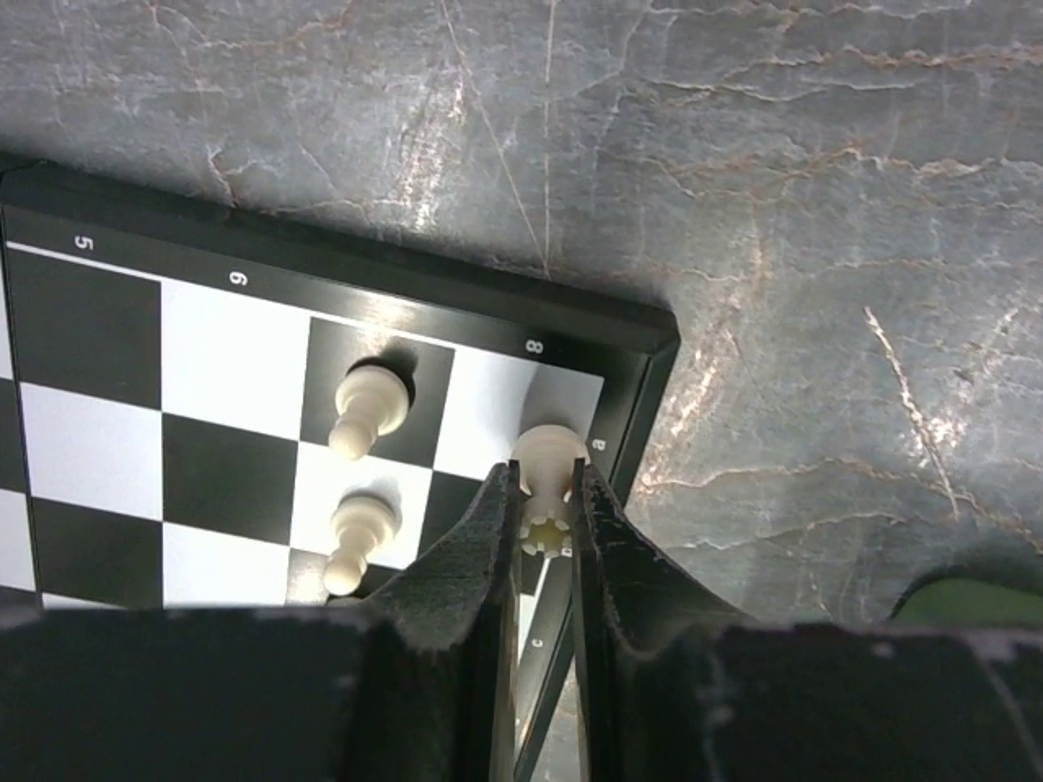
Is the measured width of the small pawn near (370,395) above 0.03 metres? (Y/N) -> N
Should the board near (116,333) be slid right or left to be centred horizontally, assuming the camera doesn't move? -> right
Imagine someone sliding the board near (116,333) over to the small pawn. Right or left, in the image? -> right
